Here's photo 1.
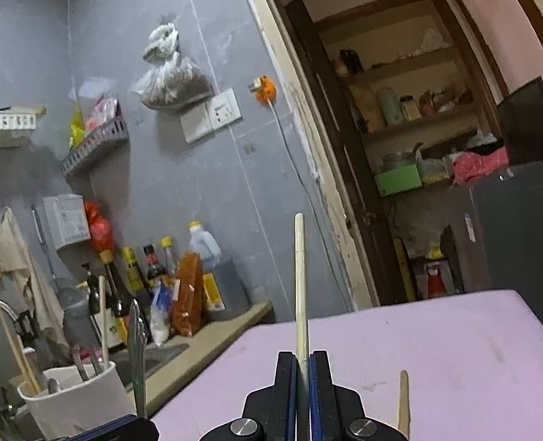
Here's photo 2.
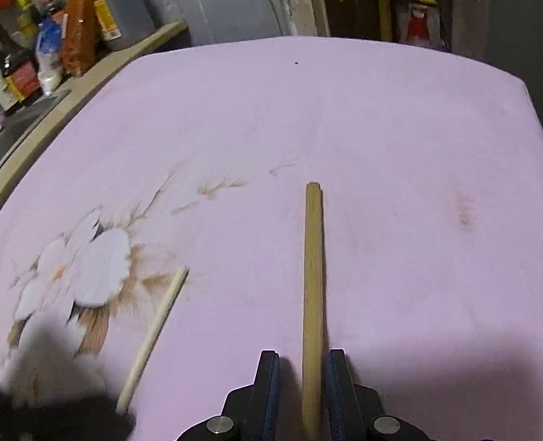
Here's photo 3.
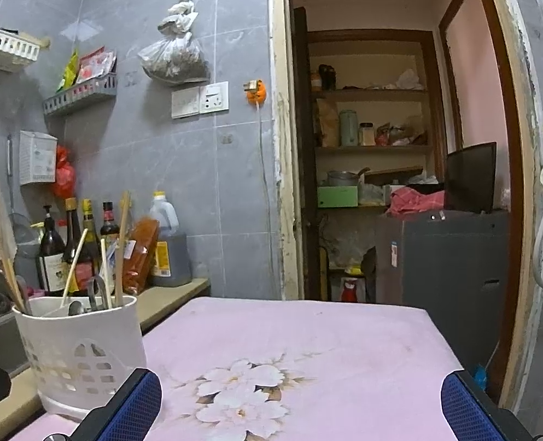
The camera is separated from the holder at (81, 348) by 26 cm.
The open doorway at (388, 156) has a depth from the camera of 206 cm.
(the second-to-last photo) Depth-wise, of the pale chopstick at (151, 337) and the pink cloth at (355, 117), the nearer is the pale chopstick.
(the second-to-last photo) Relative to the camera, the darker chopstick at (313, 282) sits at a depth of 14 cm.
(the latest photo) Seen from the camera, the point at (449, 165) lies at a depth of 156 cm.
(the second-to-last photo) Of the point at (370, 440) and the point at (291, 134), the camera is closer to the point at (370, 440).
